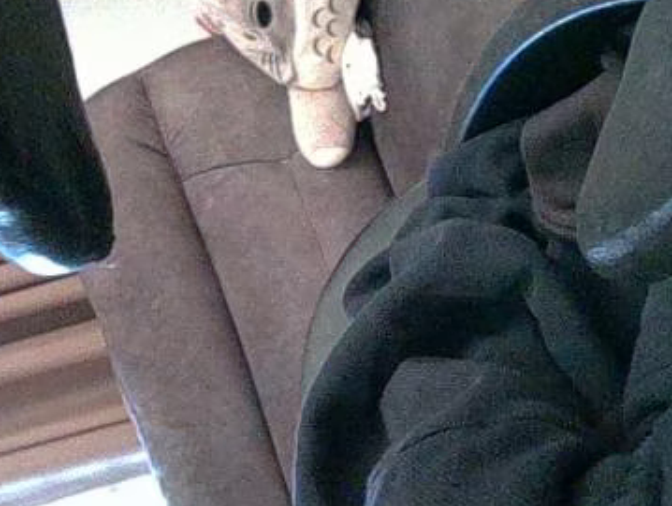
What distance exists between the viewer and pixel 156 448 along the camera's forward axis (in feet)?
3.095

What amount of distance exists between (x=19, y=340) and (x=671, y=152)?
119.3 cm

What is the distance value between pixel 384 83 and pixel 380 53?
0.110ft

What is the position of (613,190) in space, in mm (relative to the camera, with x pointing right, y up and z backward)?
(35, 8, -94)

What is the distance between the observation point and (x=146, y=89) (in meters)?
1.044

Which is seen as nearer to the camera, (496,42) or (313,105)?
(496,42)

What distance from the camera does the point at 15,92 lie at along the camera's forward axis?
71 millimetres

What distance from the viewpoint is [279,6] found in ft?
2.599

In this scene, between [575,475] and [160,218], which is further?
[160,218]

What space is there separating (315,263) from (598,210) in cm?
82.5

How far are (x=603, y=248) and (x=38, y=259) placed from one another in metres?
0.072

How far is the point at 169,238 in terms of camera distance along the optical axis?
3.222 ft

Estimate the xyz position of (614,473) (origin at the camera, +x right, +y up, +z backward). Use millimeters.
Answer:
(38, -30, -99)

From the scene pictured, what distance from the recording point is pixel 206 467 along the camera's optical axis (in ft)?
3.000

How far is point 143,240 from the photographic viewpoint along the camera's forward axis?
3.235 ft

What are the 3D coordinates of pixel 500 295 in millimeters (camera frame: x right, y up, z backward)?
(40, -10, -179)

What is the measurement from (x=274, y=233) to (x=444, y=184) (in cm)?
72.4

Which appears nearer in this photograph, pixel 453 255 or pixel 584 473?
pixel 584 473

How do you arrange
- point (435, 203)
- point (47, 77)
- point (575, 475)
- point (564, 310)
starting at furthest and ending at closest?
point (435, 203) → point (564, 310) → point (575, 475) → point (47, 77)

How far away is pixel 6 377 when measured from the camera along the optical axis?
1.101 metres

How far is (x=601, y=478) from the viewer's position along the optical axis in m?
0.099

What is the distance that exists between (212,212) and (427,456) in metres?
0.888

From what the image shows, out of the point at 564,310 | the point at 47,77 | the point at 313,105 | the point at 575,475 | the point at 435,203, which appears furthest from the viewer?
the point at 313,105
